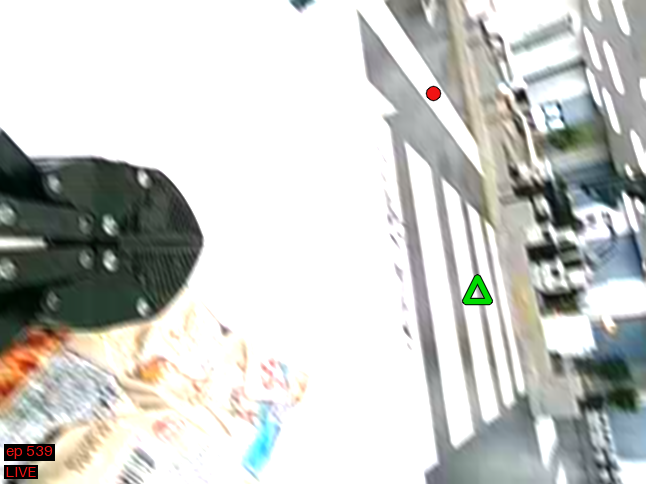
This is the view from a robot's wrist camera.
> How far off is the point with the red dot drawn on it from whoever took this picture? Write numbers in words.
Four hundred seventy-two centimetres.
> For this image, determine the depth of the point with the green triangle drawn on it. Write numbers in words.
Four hundred fifty-two centimetres.
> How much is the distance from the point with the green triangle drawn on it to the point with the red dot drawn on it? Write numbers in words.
Two hundred sixteen centimetres.
